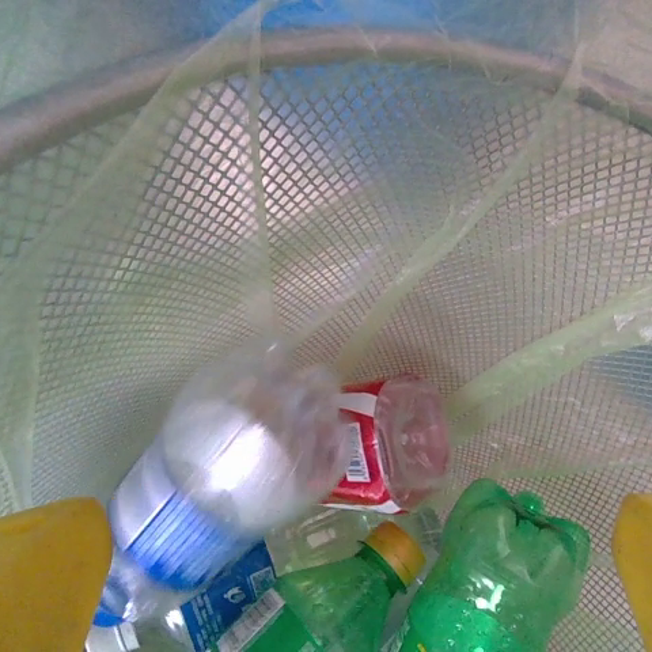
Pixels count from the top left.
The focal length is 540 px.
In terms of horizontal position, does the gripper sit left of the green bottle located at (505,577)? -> yes
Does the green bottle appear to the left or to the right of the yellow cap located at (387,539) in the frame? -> right
